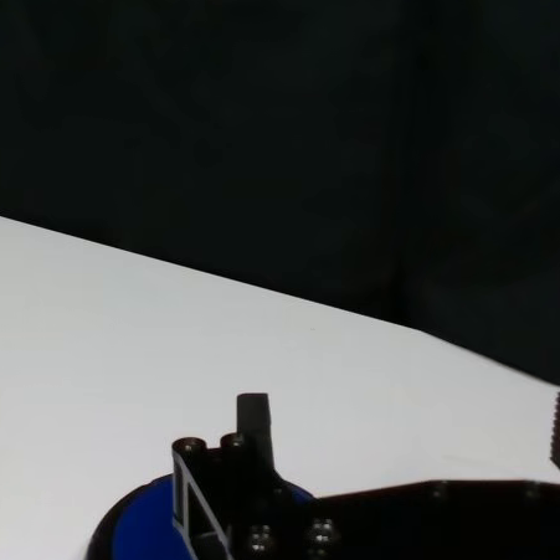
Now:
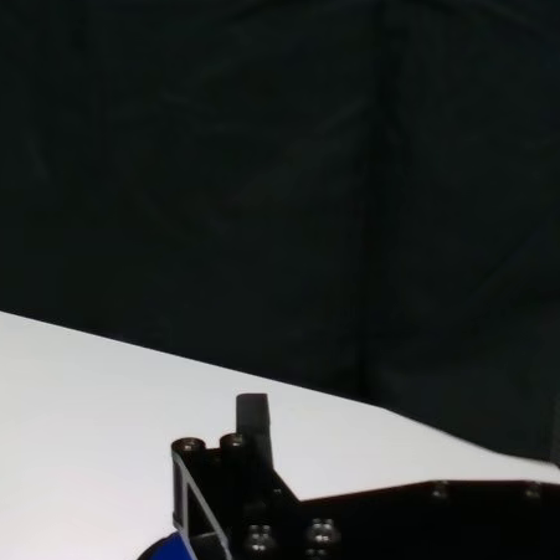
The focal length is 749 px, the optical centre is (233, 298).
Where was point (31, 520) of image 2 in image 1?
out of view
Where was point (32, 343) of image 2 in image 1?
[22, 249]
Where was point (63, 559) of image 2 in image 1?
[27, 503]
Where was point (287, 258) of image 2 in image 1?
[313, 151]
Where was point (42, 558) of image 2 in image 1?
[2, 501]
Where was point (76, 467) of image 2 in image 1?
[55, 391]
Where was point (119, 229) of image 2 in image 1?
[117, 115]
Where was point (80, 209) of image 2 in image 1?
[71, 92]
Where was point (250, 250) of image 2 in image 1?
[268, 141]
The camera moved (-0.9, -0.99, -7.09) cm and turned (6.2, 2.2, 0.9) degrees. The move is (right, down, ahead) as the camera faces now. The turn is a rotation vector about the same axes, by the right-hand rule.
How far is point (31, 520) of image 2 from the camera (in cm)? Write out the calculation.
Same point in image 1: out of view, so can't triangulate
Depth by eye ≈ 35.5 cm
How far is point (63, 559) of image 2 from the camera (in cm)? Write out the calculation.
Same point in image 1: (27, 503)
Lens distortion: small
Without the rotation = (27, 503) rotated by (-6.2, -2.2, -0.9) degrees = (-9, 600)
Shift in x = -9 - 63 = -72 px
Pixels from centre = -9 - 233 = -242 px
Depth = (focal length · move right - pixels from centre · move ahead) / shift = (749 · (-0.9) - (-242) · (-7.09)) / (-72) = (-674.1 - 1715.78) / (-72) = -2389.88 / (-72) = 33.2 cm
